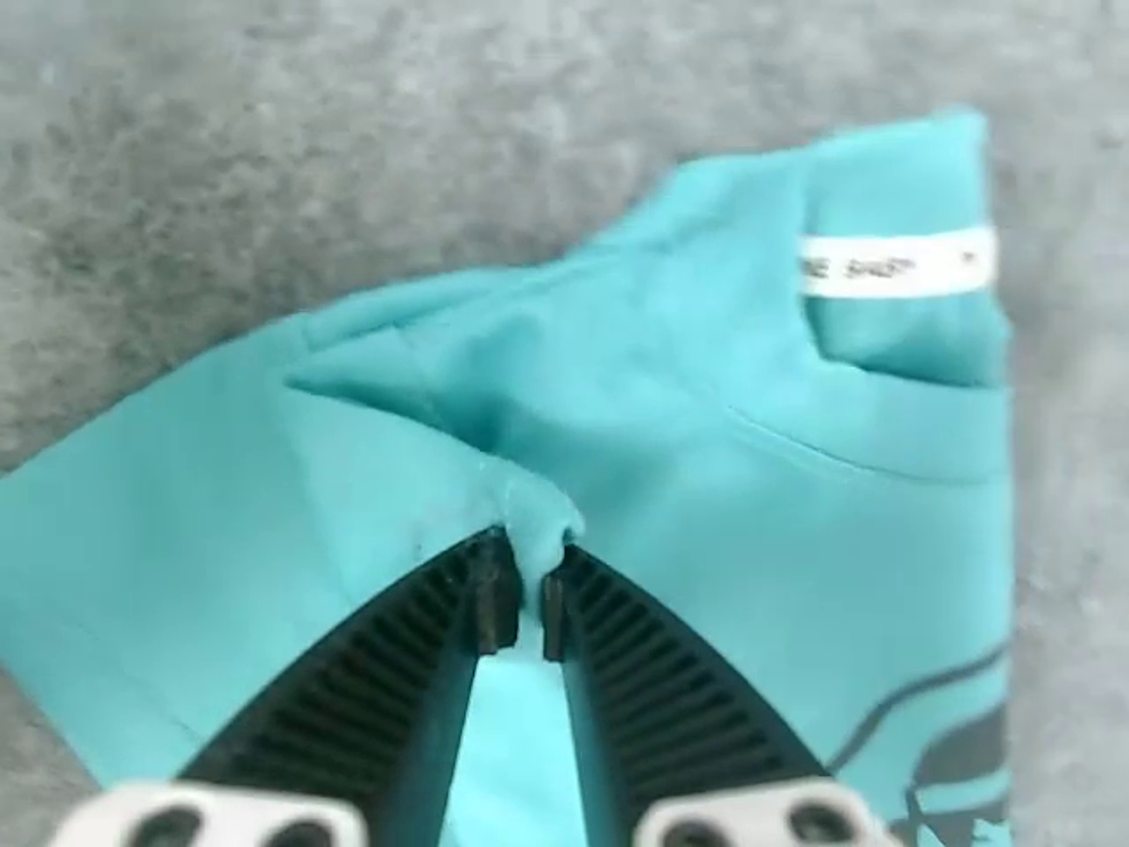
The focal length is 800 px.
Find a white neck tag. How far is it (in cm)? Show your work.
Position in the image: (891, 267)
Endpoints: (803, 270), (995, 260)
Size in pixels = √((995 - 803)² + (270 - 260)²) = 192 px
Actual size ≈ 3.4 cm
Depth = focal length × actual size / size in pixels = 800 × 3.4 / 192 = 14.2 cm
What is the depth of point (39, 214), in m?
0.16
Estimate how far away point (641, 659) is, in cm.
10.2
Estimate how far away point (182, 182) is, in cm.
15.5
